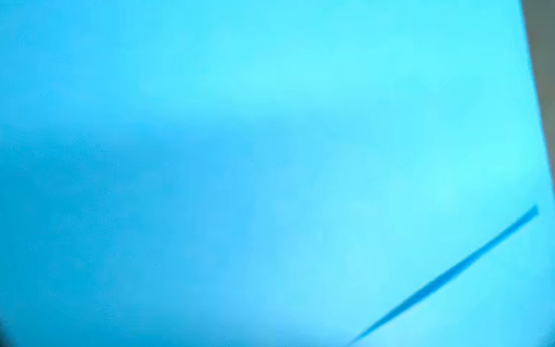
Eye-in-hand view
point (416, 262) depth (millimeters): 92
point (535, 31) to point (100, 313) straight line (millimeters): 97
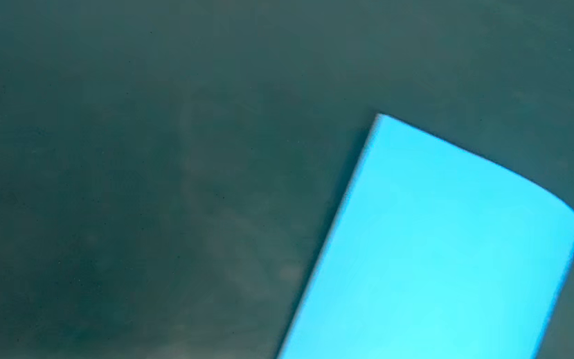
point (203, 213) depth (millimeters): 171
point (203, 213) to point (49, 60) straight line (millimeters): 73
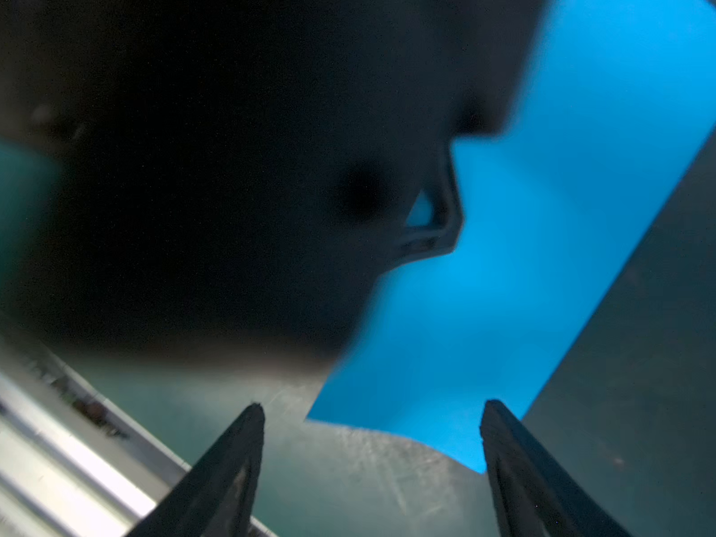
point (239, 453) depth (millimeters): 85
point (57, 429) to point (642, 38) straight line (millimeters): 336
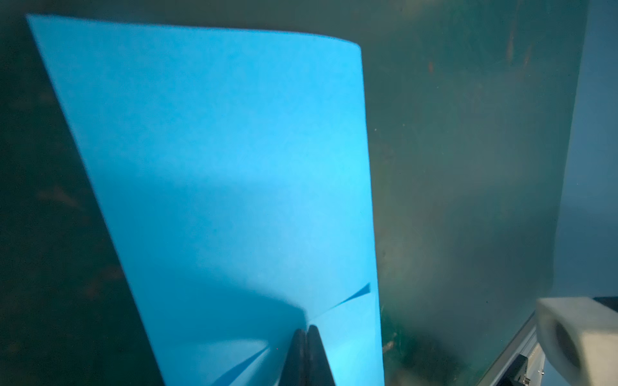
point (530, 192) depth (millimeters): 273
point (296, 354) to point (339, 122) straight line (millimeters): 83
